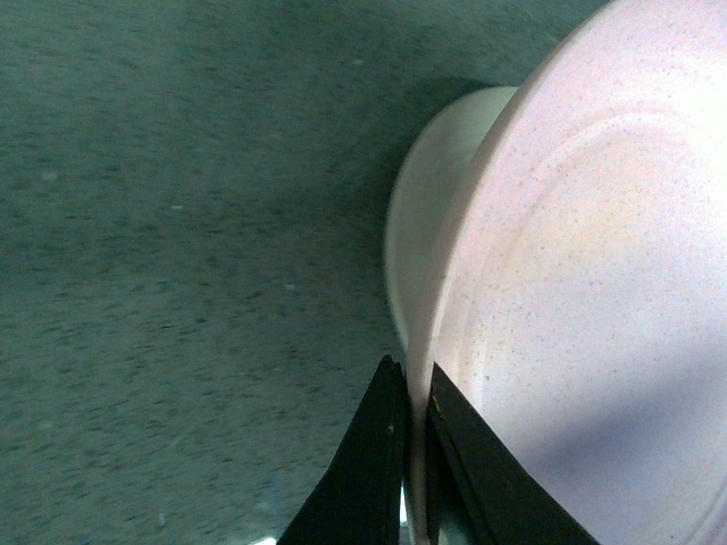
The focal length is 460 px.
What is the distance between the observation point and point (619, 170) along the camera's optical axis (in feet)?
0.45

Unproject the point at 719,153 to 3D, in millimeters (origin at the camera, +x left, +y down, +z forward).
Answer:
(-123, -43, 155)

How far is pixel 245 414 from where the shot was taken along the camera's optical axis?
0.21 meters

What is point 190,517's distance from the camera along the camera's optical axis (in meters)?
0.19

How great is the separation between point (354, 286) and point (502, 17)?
24.4cm

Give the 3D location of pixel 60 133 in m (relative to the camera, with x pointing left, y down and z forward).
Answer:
(0.132, -0.063, 0.195)

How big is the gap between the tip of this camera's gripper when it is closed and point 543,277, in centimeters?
5.4

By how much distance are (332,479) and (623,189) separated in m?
0.12

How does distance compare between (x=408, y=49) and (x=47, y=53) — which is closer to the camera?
(x=47, y=53)

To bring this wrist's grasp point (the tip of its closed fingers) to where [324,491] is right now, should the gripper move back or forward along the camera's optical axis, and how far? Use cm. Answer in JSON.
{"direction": "back", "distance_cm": 3.8}

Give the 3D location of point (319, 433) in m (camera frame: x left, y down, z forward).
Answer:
(0.022, 0.076, 0.224)

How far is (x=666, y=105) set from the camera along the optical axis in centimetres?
14.0

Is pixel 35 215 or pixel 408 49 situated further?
pixel 408 49

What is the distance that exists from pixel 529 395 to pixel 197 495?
15.1cm

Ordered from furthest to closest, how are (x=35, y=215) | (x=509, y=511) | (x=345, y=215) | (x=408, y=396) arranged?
1. (x=345, y=215)
2. (x=35, y=215)
3. (x=408, y=396)
4. (x=509, y=511)

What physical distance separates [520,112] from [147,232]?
6.63 inches

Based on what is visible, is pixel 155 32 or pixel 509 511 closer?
pixel 509 511

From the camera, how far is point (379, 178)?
0.26 metres

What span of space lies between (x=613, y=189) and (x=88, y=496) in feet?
0.73

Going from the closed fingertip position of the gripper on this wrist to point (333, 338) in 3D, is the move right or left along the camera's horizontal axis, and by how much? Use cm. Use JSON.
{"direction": "left", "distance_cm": 2.4}

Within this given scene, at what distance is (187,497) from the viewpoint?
7.65 inches

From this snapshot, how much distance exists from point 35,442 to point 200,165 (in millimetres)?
136

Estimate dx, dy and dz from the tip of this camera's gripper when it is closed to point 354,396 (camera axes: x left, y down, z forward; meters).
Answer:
(0.013, 0.040, 0.133)

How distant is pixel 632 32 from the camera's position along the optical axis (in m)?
0.12

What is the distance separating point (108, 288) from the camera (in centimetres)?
19.3

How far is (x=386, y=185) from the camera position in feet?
0.87

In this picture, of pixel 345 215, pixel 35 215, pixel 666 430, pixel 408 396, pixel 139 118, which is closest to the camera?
pixel 408 396
